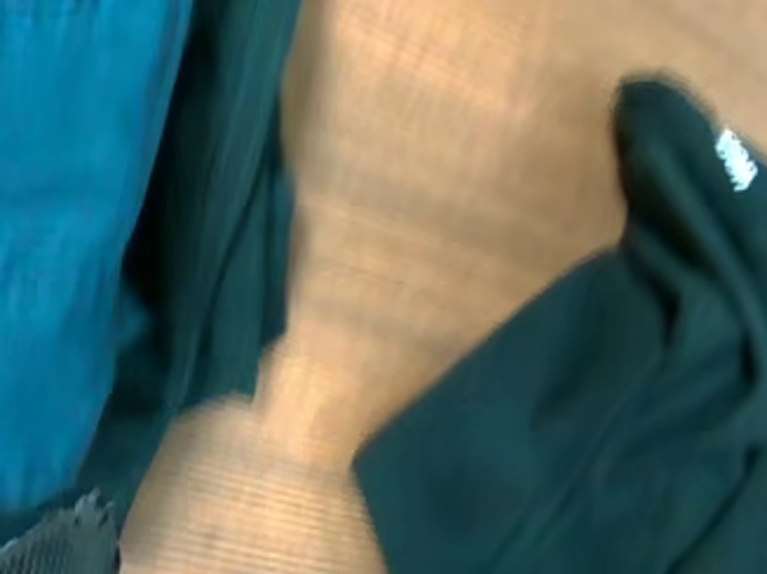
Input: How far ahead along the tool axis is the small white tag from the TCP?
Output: 20.1 centimetres along the approach axis.
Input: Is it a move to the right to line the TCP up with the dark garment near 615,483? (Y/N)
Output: Y.
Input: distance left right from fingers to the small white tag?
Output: 9.4 centimetres right, more or less.
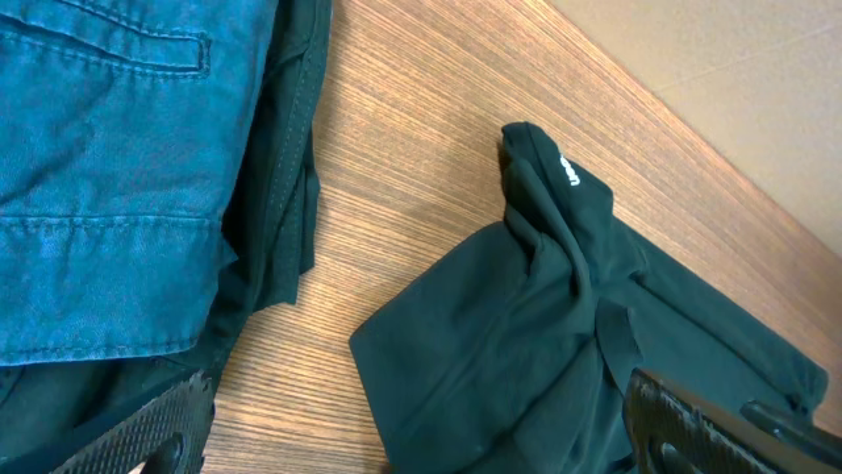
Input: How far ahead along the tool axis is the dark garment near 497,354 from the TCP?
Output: 14.2 centimetres along the approach axis.
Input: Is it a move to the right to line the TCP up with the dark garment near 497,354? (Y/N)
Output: Y.
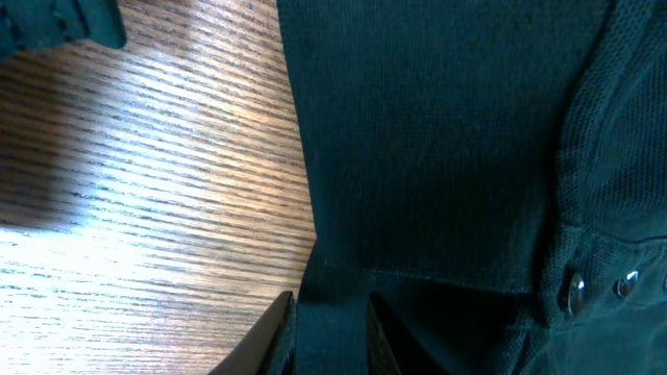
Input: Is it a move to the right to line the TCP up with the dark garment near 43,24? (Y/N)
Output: N.
